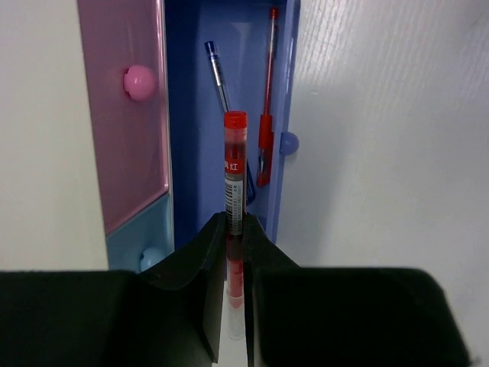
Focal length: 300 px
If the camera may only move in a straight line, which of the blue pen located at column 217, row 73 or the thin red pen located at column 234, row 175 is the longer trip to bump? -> The blue pen
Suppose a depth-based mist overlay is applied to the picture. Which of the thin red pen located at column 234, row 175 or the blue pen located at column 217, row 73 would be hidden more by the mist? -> The blue pen
